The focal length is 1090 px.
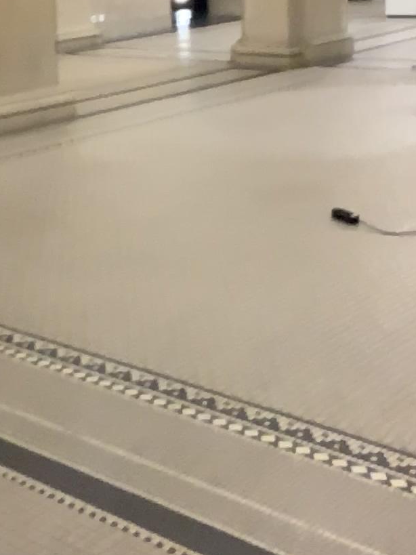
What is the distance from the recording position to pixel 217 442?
3335 millimetres

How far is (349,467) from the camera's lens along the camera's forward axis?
10.4 feet

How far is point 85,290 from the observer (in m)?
4.64

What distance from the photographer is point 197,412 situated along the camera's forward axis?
3539 millimetres

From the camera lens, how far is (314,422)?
136 inches

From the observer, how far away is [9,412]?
3572mm

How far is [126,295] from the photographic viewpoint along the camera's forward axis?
4.57 m
